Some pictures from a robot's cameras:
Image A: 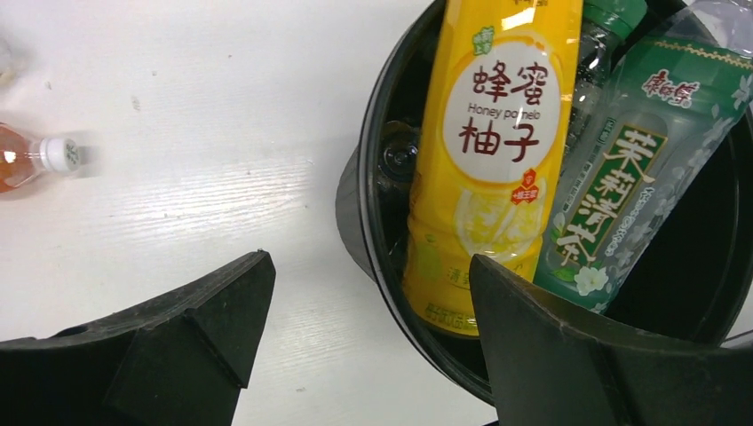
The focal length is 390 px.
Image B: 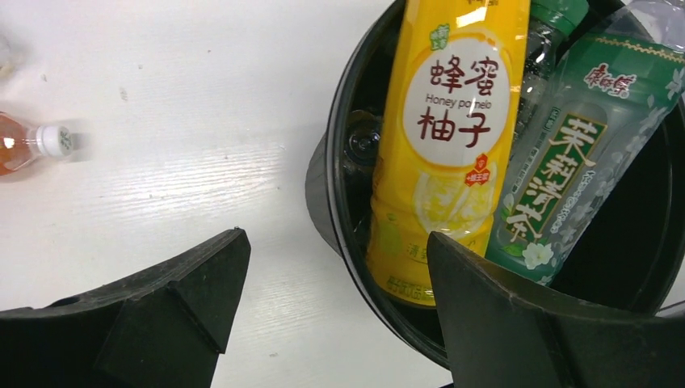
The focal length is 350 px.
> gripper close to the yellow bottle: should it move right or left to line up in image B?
right
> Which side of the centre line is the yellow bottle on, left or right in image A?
right
